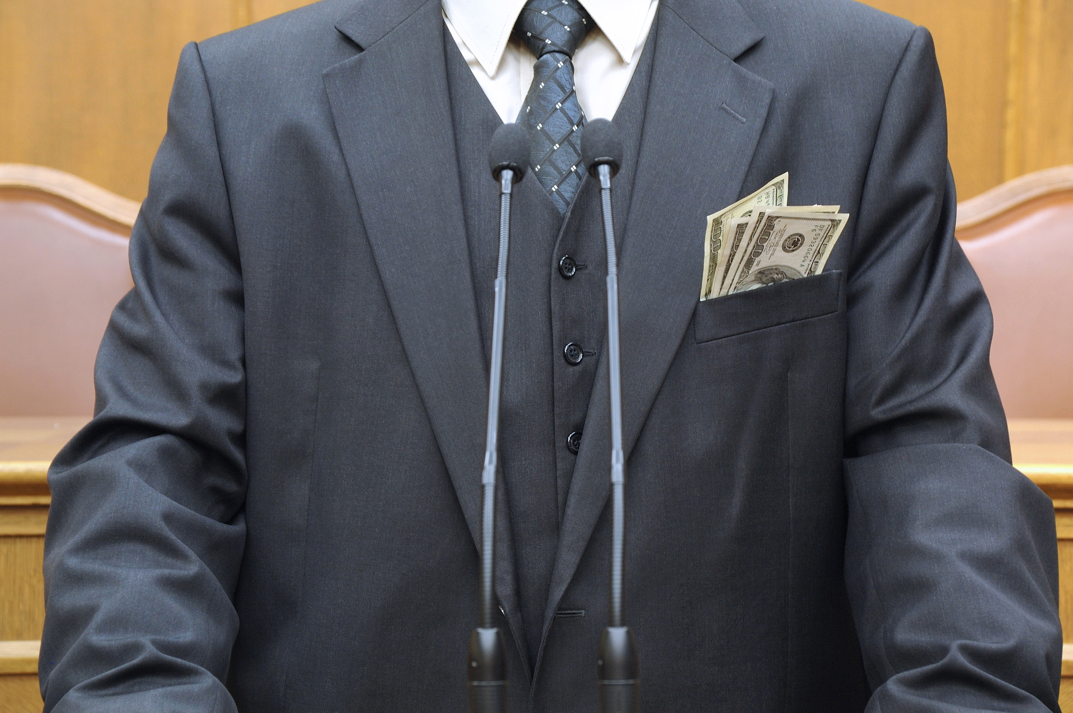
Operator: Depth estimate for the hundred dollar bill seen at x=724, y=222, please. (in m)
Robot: Roughly 1.069 m from the viewpoint.
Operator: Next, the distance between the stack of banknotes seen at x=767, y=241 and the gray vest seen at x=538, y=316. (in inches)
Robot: 6.5 in or so.
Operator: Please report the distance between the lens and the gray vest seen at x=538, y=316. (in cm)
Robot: About 107.5 cm.
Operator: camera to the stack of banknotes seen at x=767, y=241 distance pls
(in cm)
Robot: Approximately 107.7 cm.
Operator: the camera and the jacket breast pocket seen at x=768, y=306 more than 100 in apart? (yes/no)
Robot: no
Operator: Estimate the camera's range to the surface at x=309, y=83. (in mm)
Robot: 1131 mm, roughly.
